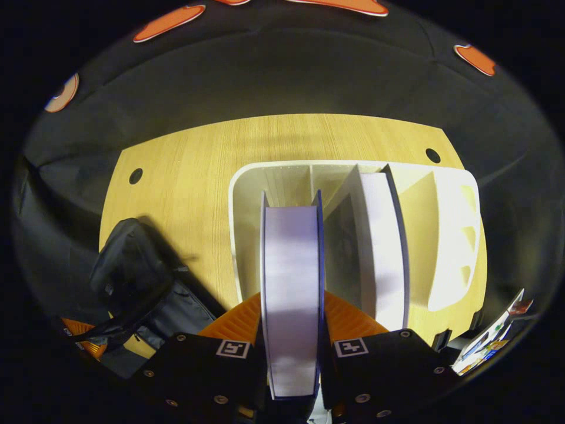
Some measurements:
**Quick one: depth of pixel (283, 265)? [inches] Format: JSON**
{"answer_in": 4.4}

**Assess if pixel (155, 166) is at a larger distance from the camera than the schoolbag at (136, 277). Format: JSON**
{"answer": true}

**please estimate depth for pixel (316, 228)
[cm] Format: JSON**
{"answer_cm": 11.9}

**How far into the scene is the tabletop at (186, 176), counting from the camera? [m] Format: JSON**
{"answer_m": 0.422}

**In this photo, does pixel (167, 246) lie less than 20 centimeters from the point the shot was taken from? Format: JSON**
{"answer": false}

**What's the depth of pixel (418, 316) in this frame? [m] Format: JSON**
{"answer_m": 0.281}

